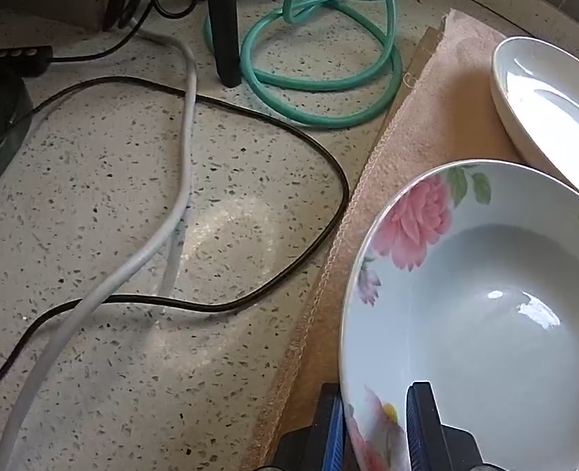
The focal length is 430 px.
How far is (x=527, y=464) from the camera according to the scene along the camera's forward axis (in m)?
0.14

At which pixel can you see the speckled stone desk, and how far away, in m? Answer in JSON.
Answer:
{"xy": [105, 256], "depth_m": 0.198}

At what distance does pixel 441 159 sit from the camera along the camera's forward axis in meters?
0.22

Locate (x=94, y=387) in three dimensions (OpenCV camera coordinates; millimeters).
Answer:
(-90, 63, 168)

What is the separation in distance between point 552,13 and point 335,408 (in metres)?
0.49

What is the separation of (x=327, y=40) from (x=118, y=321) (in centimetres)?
24.9

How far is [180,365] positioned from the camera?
0.588 feet

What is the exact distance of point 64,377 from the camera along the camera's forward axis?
0.549ft

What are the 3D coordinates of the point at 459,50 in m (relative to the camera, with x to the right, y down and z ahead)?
(0.113, -0.135, 0.267)

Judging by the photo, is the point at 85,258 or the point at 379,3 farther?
the point at 379,3

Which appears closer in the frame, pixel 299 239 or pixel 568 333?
pixel 568 333

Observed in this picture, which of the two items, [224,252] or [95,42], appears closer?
[224,252]

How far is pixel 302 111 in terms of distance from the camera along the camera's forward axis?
249 millimetres

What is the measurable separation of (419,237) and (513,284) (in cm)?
5.9

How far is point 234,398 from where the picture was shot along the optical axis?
0.18 metres

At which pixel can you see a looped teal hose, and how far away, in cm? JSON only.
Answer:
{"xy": [317, 51], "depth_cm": 29.8}

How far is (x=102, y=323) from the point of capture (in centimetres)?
18.2

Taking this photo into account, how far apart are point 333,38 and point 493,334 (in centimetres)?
25.3

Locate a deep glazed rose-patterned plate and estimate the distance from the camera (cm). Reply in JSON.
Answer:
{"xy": [497, 337], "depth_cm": 16.1}

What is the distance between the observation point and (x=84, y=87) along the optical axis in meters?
0.25
